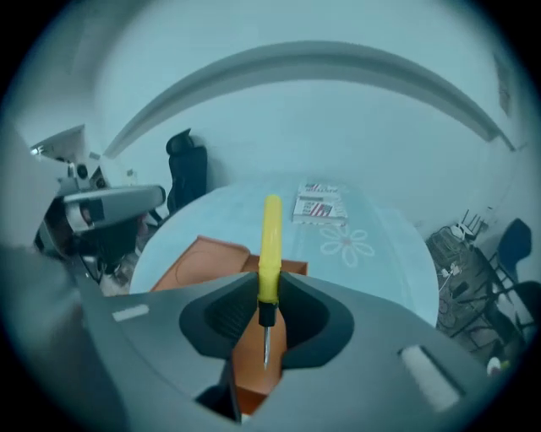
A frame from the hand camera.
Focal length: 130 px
Find the depth of point x=174, y=151. Use centimeters. Roughly is fine. Format: JSON
=> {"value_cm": 80}
How far is point x=353, y=172 from the box at x=208, y=261, in centimeters? Roughly is fine. Format: JSON
=> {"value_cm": 90}
What's the additional depth of point x=239, y=186 compared with point x=342, y=268, in centimeters? Roughly is fine. Format: JSON
=> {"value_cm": 47}
Does the box at x=208, y=261 fall at a range of less than 30 cm from the camera? Format: JSON
=> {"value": true}
At what distance from the camera does point x=235, y=178 appear, in centimeters? Roughly is fine. Format: JSON
=> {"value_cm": 93}
Looking at this photo, what's the depth of point x=193, y=221, in centimeters? Roughly is fine. Format: JSON
=> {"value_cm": 47}
Check which of point x=353, y=172 and point x=229, y=227 is farther from the camera. Format: JSON
=> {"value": "point x=353, y=172"}
I'd like to know the distance between point x=174, y=151 and point x=229, y=227. Use centimeters. Roughly is fine. Format: JSON
=> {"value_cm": 89}
